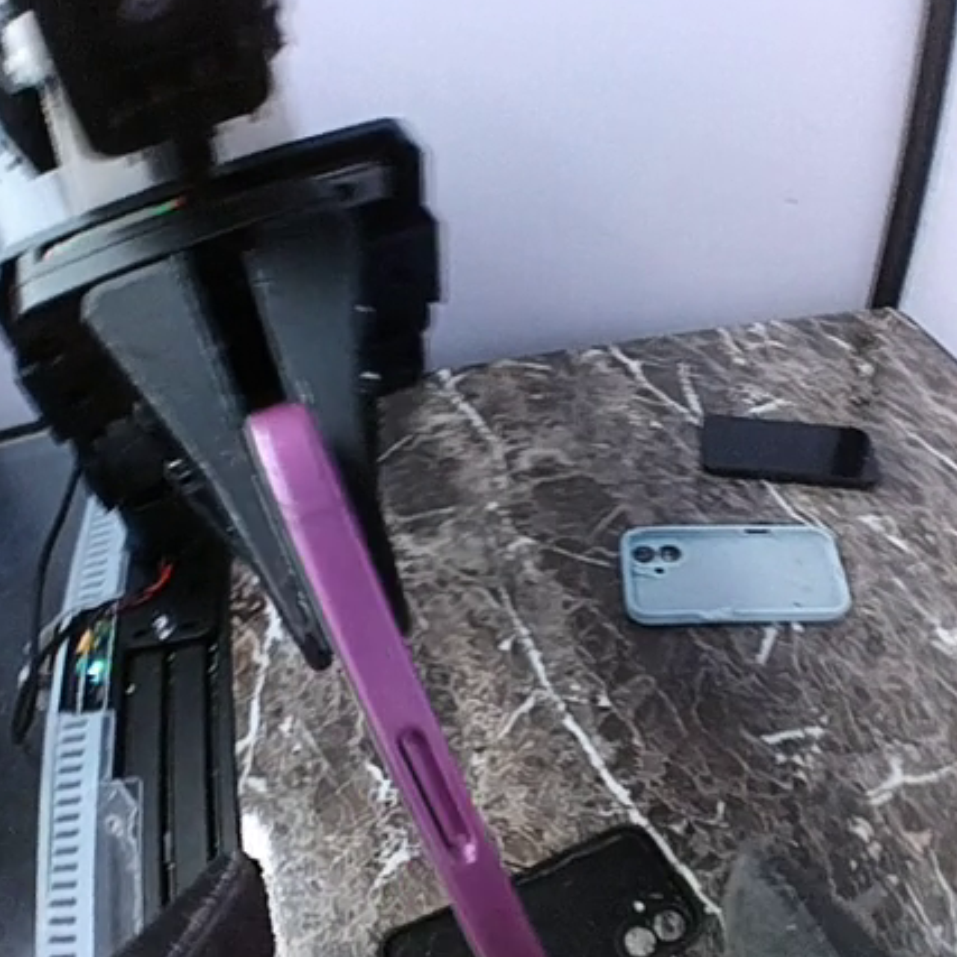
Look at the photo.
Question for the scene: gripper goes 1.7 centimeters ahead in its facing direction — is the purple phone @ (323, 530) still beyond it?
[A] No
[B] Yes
[B] Yes
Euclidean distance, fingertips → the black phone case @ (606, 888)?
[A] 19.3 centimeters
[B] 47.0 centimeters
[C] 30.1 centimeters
[C] 30.1 centimeters
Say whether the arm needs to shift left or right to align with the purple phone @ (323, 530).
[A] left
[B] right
[A] left
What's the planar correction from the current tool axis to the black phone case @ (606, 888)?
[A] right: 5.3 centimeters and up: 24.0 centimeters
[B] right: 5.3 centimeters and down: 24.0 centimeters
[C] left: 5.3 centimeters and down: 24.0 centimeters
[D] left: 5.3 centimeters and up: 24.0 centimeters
[B] right: 5.3 centimeters and down: 24.0 centimeters
